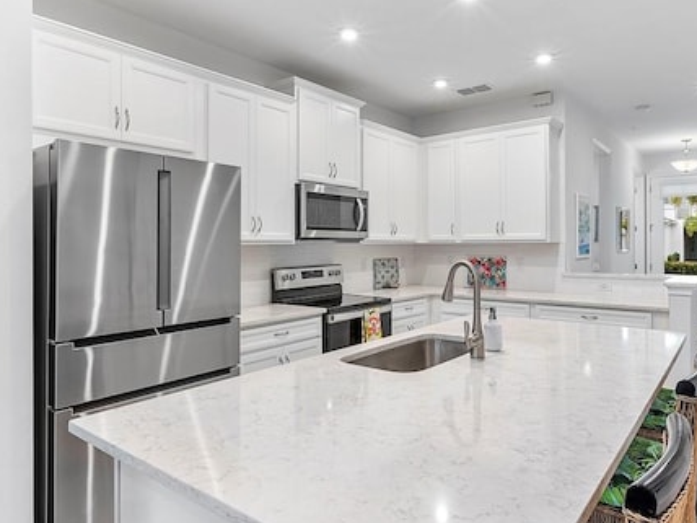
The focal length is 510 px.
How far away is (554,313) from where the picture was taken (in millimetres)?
4056

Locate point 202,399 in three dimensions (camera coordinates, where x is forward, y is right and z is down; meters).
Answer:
(1.48, -0.41, 0.39)

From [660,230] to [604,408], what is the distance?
795 centimetres

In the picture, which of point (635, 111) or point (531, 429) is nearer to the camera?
point (531, 429)

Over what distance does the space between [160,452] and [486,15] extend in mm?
3020

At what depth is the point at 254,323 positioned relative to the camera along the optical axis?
3.06m

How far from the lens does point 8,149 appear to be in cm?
213

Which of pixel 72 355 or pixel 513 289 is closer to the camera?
pixel 72 355

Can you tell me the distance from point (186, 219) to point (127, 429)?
58.7 inches

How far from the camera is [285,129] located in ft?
12.3

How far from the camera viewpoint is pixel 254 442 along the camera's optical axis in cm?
115

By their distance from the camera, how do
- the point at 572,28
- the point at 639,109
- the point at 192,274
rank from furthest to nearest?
the point at 639,109 > the point at 572,28 > the point at 192,274

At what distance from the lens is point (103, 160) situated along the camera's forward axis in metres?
2.30

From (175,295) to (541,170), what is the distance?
129 inches

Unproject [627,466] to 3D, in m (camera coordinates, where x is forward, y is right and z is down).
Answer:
(1.47, 0.84, 0.62)

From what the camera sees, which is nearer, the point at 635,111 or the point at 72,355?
the point at 72,355

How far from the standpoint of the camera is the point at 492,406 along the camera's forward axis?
1339 mm

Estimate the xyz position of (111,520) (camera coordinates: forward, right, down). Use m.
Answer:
(2.38, -1.04, 1.15)

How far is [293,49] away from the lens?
3699mm

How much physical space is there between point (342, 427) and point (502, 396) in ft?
1.63

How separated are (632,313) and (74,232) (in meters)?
3.61

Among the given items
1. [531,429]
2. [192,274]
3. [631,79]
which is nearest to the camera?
[531,429]

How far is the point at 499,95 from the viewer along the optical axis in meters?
4.70
